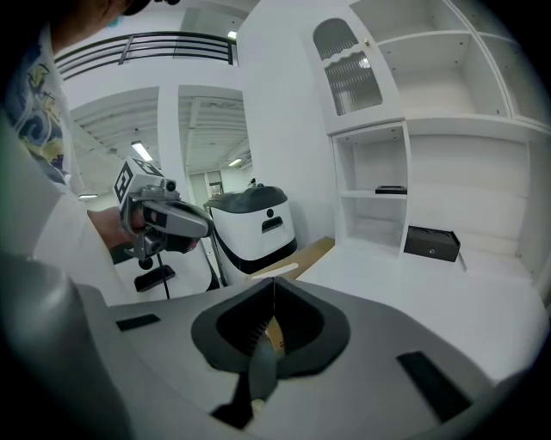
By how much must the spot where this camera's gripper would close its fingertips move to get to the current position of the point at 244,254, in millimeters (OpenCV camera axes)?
(-169, 157, 590)

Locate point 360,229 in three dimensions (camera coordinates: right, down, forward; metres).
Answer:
(0.458, 0.071, 0.644)

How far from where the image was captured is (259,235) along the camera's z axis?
71.3 cm

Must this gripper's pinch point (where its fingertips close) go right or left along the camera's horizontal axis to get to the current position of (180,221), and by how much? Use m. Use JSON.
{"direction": "left", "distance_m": 0.113}

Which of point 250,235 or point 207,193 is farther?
point 207,193

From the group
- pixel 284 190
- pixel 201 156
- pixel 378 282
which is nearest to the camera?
pixel 378 282

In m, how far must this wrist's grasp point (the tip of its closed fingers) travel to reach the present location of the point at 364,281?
0.40

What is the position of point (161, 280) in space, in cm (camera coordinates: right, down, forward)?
(-42.4, 23.4, 35.8)

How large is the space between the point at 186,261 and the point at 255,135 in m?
1.32

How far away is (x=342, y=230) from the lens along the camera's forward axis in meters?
0.56

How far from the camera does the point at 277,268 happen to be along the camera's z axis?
0.60 meters

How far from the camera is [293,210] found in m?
1.09

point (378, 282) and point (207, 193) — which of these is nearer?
point (378, 282)

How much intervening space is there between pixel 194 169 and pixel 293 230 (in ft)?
14.58

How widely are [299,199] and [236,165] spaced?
3900 millimetres

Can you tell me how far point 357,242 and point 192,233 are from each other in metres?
0.63

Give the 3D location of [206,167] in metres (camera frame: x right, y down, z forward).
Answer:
(-2.381, -1.689, 3.938)

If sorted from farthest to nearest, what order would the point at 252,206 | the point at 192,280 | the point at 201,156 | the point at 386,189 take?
the point at 201,156 > the point at 252,206 > the point at 192,280 > the point at 386,189

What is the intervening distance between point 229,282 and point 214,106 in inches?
97.61

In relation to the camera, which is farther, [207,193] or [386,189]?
[207,193]

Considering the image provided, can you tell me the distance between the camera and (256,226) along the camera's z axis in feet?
2.31

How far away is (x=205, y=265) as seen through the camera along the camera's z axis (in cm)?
54.5

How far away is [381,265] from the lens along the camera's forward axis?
0.38 m

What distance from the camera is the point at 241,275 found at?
0.72m

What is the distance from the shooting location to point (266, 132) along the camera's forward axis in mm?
1094

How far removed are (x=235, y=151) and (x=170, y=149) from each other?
10.529 feet

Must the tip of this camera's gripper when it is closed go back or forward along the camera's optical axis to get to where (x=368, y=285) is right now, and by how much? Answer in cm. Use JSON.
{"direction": "forward", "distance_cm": 21.6}
